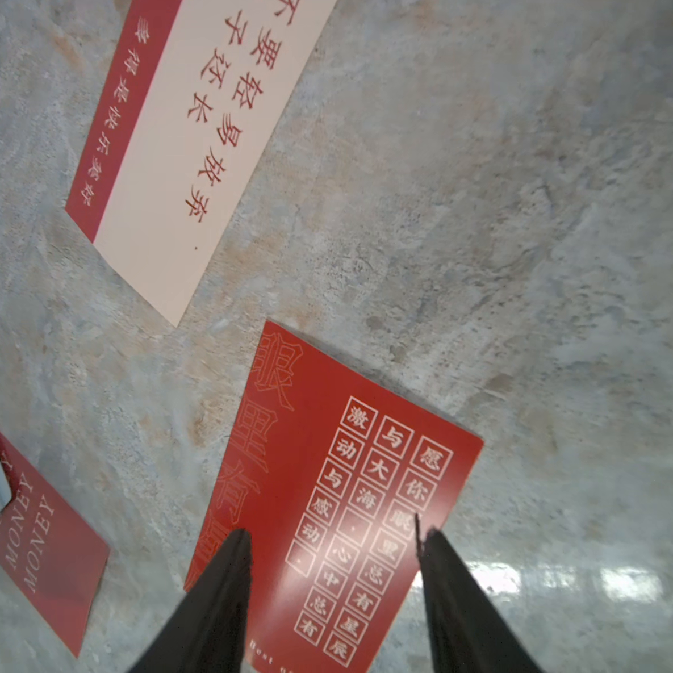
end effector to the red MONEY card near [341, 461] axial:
0.054 meters
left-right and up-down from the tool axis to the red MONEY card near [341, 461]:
0.002 meters left / 0.025 meters down
